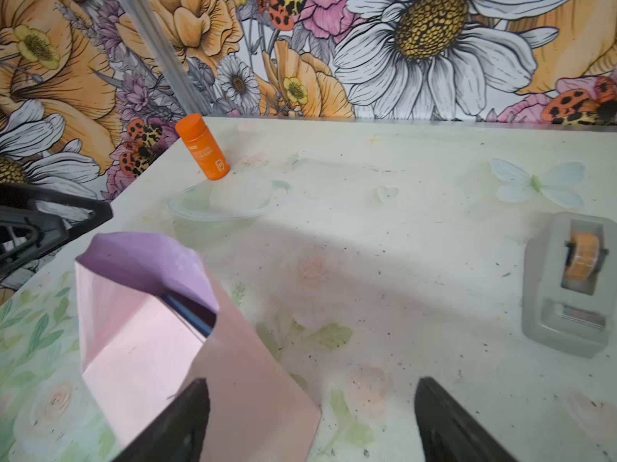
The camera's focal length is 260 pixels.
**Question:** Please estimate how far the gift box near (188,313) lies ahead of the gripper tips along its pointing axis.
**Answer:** 0.092 m

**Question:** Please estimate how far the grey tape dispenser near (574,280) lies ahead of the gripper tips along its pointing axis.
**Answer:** 0.130 m

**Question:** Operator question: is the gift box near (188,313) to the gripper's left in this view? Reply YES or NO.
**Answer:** YES

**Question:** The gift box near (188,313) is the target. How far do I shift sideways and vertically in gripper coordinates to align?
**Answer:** 0.091 m to the left; 0.044 m down

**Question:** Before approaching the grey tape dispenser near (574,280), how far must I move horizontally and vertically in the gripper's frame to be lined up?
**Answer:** 0.238 m to the right; 0.043 m down

